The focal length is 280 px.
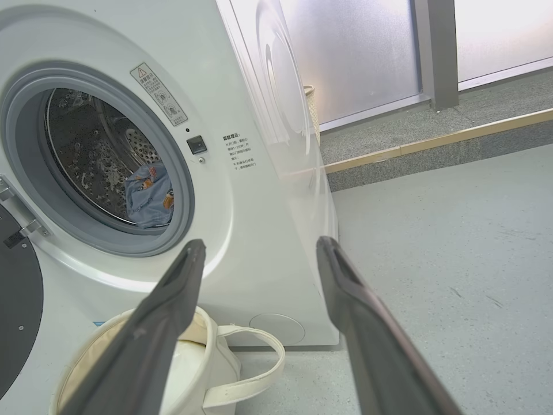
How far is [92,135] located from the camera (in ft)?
2.253

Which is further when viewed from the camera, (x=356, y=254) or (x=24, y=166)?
(x=356, y=254)

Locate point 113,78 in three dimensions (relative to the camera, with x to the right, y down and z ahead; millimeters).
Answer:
(-207, -164, 342)

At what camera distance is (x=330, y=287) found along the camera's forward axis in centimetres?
8.7

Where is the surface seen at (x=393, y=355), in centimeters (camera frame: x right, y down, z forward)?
(2.5, 3.2, 6.2)

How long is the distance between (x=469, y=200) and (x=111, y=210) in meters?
0.936

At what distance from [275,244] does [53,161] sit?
0.448 meters

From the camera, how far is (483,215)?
0.768 metres

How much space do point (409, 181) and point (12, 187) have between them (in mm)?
1077

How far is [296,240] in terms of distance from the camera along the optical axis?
42.2 cm

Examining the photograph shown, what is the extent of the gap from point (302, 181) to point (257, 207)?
0.407ft

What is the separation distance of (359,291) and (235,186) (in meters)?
0.321

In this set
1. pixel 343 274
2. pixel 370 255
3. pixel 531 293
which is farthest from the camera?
pixel 370 255

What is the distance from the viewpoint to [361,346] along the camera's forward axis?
0.226ft

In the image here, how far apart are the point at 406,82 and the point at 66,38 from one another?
1215 millimetres

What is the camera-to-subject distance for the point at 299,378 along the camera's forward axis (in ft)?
1.817

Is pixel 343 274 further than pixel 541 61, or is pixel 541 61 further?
pixel 541 61

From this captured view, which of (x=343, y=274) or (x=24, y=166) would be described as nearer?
(x=343, y=274)

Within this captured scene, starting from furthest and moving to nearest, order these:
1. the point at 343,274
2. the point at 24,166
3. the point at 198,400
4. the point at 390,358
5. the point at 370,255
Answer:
1. the point at 370,255
2. the point at 24,166
3. the point at 198,400
4. the point at 343,274
5. the point at 390,358

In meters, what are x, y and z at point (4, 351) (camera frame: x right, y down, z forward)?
(-0.468, 0.248, 0.441)

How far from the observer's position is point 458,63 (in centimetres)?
113.1

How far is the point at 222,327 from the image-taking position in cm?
49.2

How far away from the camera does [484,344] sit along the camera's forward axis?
506 millimetres
